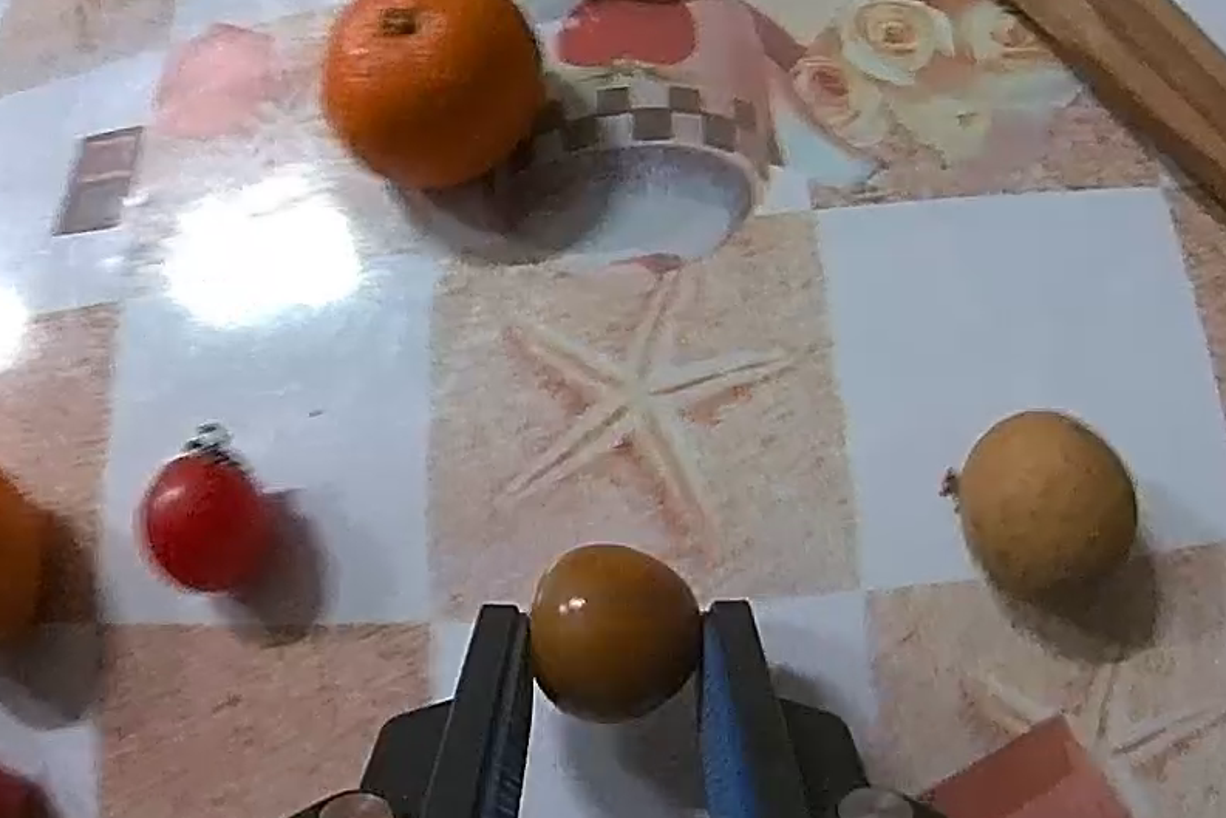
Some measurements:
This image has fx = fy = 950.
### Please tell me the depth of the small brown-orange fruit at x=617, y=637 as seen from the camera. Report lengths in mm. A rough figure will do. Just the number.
107

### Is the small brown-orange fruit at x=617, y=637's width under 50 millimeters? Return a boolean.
true

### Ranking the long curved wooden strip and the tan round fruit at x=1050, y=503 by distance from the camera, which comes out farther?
long curved wooden strip

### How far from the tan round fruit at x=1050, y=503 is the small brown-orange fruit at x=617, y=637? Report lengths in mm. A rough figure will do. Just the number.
59

